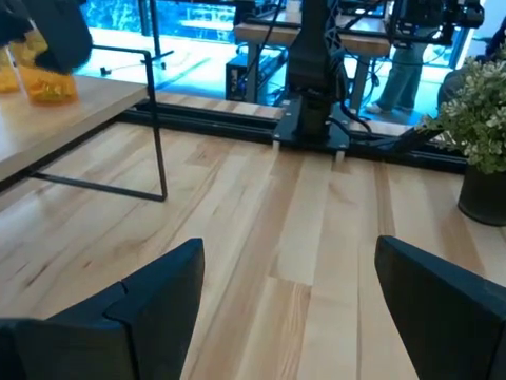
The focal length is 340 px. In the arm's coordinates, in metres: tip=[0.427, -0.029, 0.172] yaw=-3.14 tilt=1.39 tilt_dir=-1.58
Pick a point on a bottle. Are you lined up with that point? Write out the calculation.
Bottle: at (50, 86)
Where the gripper would land if it went straight down: below the picture
Offset right in the picture ≈ -0.191 m
Offset up in the picture ≈ 0.210 m
Picture right, in the arm's axes = (cos(yaw), sin(yaw)) = (cos(-3.14), sin(-3.14)) = (-1.000, -0.002)
Picture up, in the arm's axes = (-sin(yaw), cos(yaw)) = (0.002, -1.000)
Move = offset right × picture right + offset up × picture up = -0.191 × (-1.000, -0.002) + 0.210 × (0.002, -1.000) = (0.191, -0.210) m
Target = tip + move = (0.427, -0.029) + (0.191, -0.210) = (0.618, -0.239) m
Length of the move = √(0.191² + (-0.210)²) = 0.284 m
Lined up (within 0.02 m)? 0.284 ≥ 0.02, so no
